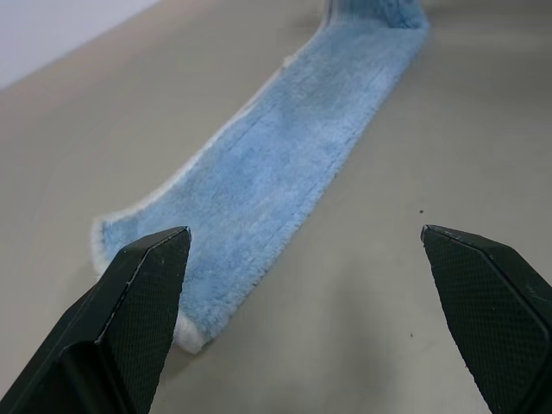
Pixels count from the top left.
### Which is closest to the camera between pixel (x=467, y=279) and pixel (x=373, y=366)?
Pixel (x=467, y=279).

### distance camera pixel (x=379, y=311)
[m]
0.137 metres.

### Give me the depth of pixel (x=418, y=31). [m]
0.278 metres.

